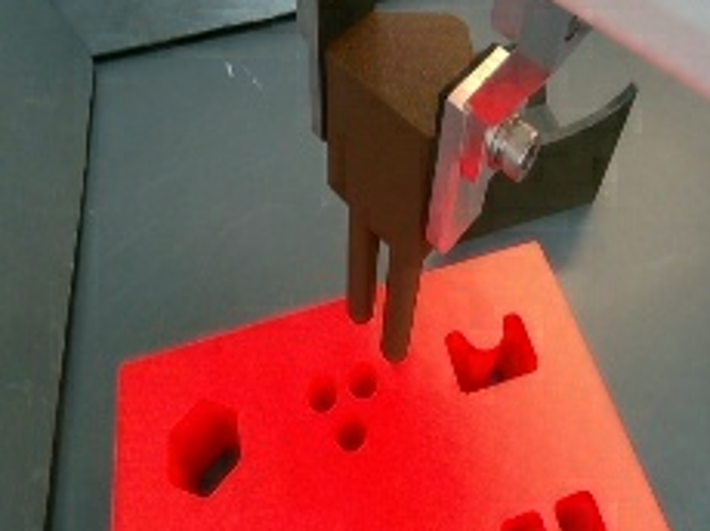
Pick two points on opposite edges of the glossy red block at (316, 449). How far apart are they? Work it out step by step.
True size ≈ 23.2 cm
Opposite edges: (118, 449), (631, 449)
Apparent size = 631 − 118 = 513 px
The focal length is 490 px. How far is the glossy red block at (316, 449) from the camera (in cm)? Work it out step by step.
Depth = focal length × true size / apparent size = 490 × 23.2 / 513 = 22.2 cm
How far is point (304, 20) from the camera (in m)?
0.13
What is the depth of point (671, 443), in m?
0.27
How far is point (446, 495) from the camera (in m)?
0.21
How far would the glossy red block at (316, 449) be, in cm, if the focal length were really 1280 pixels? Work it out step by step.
Depth = focal length × true size / apparent size = 1280 × 23.2 / 513 = 57.9 cm
